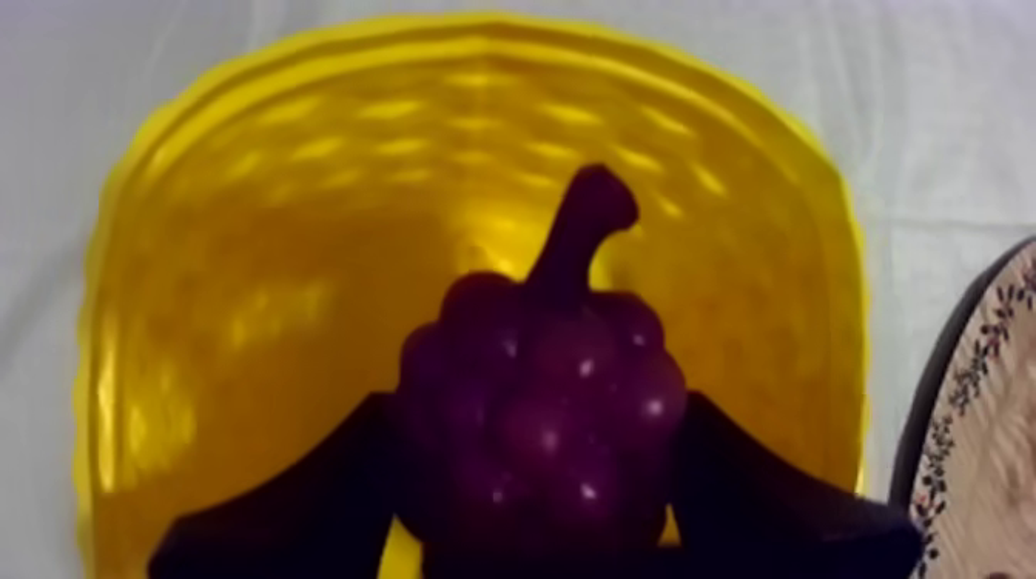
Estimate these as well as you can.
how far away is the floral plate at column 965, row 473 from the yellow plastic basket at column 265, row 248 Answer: Approximately 13.0 inches
